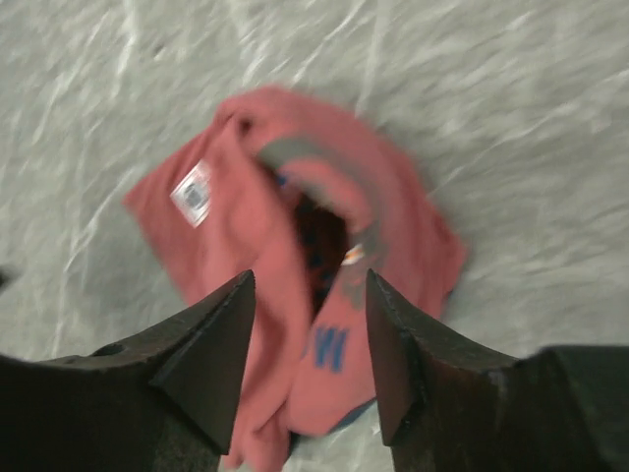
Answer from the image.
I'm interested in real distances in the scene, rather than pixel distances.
So how far is the spot at (371, 126) from the spot at (273, 58)? No need to be exact. Answer: 4 inches
Given 20 inches, is the spot at (371, 126) nearer the camera than that? (yes/no) Answer: yes
At what distance from the camera does the spot at (72, 142) appear? No need to be exact. Answer: 16 inches
I need to know: is the spot at (554, 26) over 7 inches from the camera? (yes/no) Answer: yes
How far is the spot at (402, 89) from me, looking through this camera? No need to be exact. Answer: 11 inches
